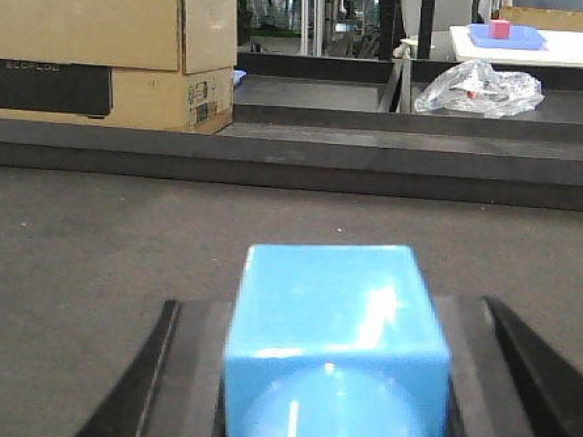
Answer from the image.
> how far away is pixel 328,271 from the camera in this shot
approx. 0.108 meters
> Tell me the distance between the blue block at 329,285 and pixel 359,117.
approx. 1.040 meters
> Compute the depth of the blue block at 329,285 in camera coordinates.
approx. 0.104 meters
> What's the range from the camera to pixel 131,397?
approx. 0.095 meters
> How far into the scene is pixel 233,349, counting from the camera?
approx. 0.092 meters
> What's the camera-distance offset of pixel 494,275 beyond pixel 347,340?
approx. 0.645 meters
